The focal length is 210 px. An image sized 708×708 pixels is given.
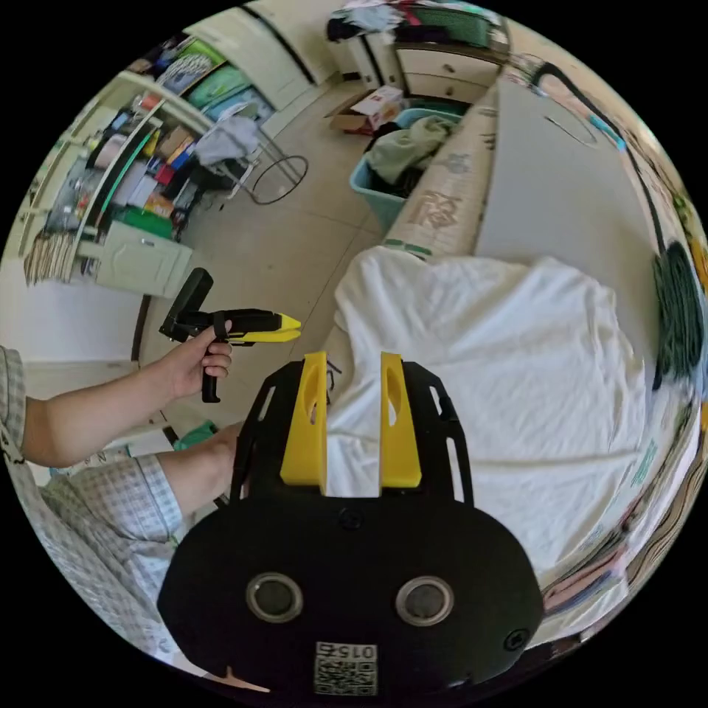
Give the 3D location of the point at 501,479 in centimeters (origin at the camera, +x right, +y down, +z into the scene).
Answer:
(17.8, 14.2, 18.9)

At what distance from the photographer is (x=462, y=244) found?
0.24 meters

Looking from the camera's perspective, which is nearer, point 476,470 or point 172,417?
point 476,470

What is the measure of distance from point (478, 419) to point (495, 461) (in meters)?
0.06

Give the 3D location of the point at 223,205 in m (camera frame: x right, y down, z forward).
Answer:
(-0.905, -1.082, 1.029)

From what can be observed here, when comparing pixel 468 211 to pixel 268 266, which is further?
pixel 268 266

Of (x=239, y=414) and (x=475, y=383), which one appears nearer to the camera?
(x=475, y=383)

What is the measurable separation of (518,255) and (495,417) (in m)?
0.21

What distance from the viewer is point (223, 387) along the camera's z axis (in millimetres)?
1012

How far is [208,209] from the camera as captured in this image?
1.09 metres

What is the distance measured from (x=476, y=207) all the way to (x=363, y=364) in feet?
0.97

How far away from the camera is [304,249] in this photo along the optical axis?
838mm

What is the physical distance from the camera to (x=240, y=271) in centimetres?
95.7

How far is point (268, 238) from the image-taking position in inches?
35.46

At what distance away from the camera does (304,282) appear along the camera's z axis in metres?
0.84

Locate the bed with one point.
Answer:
(560,191)

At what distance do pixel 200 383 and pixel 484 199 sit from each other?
1.666ft

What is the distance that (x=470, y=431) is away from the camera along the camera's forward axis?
8.28 inches
